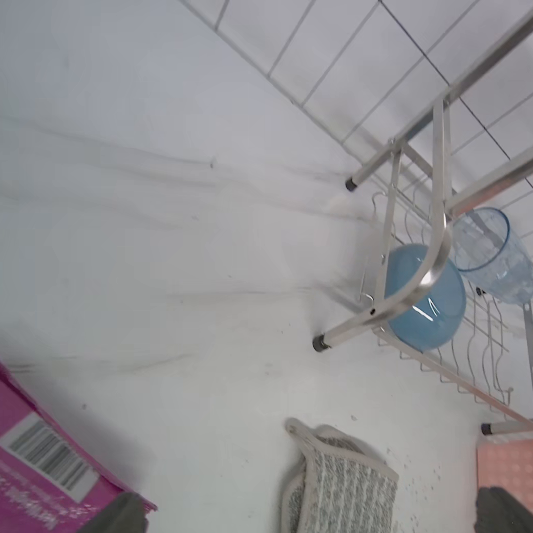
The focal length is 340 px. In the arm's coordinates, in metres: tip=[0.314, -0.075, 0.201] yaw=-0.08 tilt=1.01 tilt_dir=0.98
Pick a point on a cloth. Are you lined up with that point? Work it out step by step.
Cloth: at (337, 521)
Spot straight below the gripper: (122, 468)
Gap right in the image ≈ 0.190 m
Gap up in the image ≈ -0.048 m
Image right, in the arm's axes = (cos(yaw), sin(yaw)) = (cos(-0.08), sin(-0.08)) = (0.997, -0.080)
Image up, in the arm's axes = (-sin(yaw), cos(yaw)) = (0.080, 0.997)
Move = gap right × image right + gap up × image up = 0.190 × (0.997, -0.080) + (-0.048) × (0.080, 0.997) = (0.186, -0.063) m
Goal = tip + move = (0.314, -0.075) + (0.186, -0.063) = (0.500, -0.138) m
Length of the move = √(0.186² + (-0.063)²) = 0.196 m
Lined up (within 0.02 m)? 0.196 ≥ 0.02, so no
